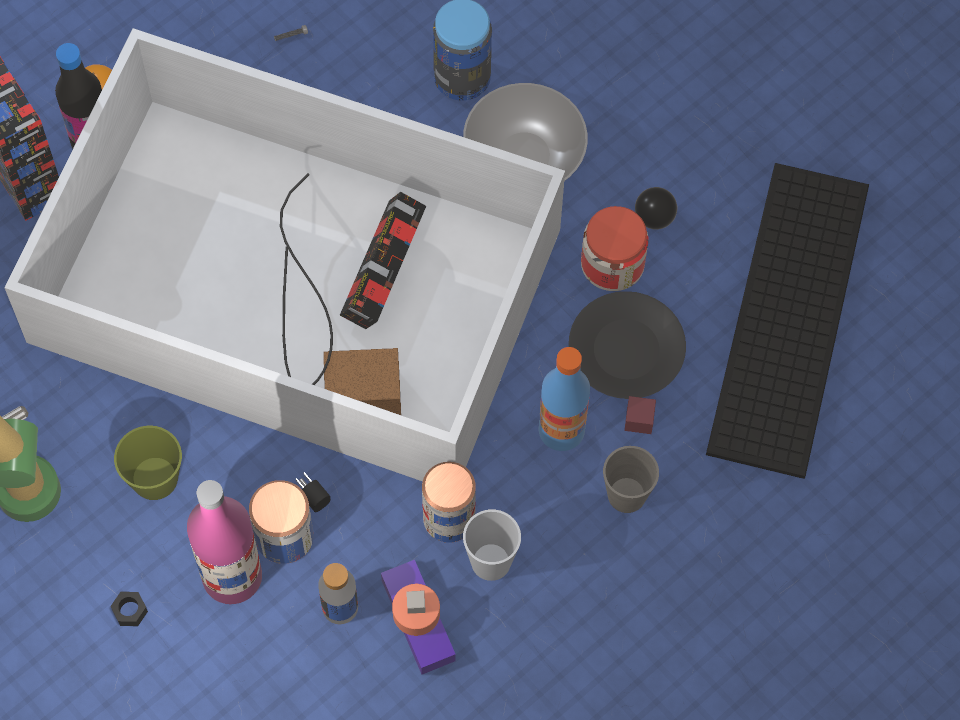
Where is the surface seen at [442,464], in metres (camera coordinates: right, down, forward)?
(-0.046, 0.129, 3.002)

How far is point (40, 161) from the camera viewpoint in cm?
316.1

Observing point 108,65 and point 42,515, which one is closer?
point 42,515

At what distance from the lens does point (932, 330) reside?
321.3 centimetres

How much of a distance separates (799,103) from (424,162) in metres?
0.539

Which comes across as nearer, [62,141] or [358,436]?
[358,436]

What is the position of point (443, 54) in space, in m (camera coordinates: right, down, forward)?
(-0.049, -0.406, 3.243)

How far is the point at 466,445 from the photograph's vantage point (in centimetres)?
306.6

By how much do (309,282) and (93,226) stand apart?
32.7 cm

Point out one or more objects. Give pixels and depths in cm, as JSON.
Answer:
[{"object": "plate", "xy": [628, 344], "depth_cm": 319.7}, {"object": "cup", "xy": [149, 461], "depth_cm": 312.6}]

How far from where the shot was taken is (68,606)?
305.2 cm

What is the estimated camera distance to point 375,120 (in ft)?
10.328

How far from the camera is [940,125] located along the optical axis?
131.31 inches

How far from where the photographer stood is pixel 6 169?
313.6 cm

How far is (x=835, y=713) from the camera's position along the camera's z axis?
9.862ft

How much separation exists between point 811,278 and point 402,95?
61.4cm

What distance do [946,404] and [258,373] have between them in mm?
897
